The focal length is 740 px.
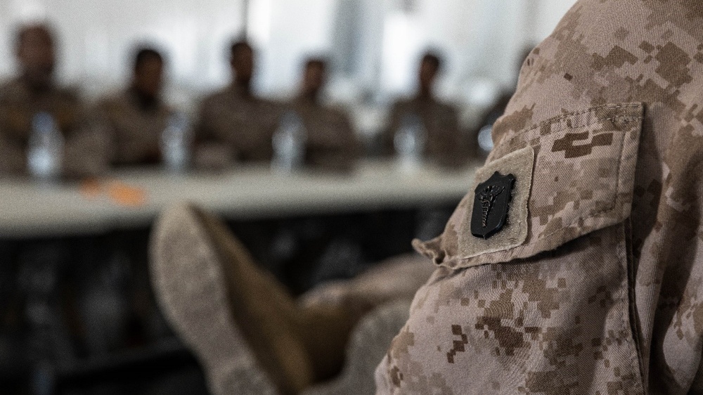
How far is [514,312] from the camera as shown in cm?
47

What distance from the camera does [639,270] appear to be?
0.47 meters

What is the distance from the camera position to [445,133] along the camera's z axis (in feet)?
12.0

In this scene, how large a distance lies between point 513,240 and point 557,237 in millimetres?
28

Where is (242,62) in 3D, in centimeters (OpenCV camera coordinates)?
(-47, -58, 319)

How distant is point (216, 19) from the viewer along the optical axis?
178 inches

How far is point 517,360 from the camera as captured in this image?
0.48 metres

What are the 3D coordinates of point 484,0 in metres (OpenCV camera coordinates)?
(0.99, -1.48, 5.51)

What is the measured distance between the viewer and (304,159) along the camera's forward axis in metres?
2.99

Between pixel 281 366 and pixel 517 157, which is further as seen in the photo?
pixel 281 366

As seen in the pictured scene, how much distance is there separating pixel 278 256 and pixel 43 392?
1.06 metres

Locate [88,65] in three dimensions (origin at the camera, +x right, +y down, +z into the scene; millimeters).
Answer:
(-1471, -740, 4109)

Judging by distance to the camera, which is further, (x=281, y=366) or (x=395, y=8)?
(x=395, y=8)

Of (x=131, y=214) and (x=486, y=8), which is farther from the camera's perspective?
(x=486, y=8)

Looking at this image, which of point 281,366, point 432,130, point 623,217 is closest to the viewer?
point 623,217

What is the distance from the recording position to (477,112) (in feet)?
17.5

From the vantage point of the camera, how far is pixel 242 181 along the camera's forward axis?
8.18 ft

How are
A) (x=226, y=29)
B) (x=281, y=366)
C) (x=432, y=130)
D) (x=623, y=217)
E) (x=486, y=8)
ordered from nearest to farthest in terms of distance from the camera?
(x=623, y=217)
(x=281, y=366)
(x=432, y=130)
(x=226, y=29)
(x=486, y=8)

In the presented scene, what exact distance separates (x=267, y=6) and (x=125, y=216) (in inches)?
117

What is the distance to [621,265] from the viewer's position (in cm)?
46

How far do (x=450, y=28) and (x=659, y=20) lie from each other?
5159 millimetres

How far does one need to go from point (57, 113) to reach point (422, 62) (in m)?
2.07

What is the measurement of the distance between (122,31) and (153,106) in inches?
59.8
